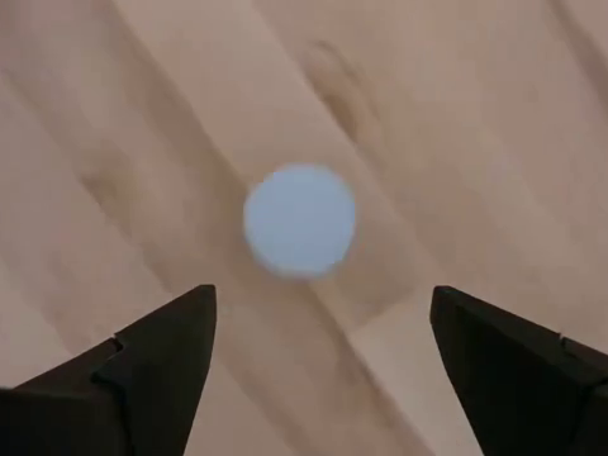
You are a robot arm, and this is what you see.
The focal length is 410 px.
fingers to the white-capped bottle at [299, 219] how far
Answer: 2.8 cm.
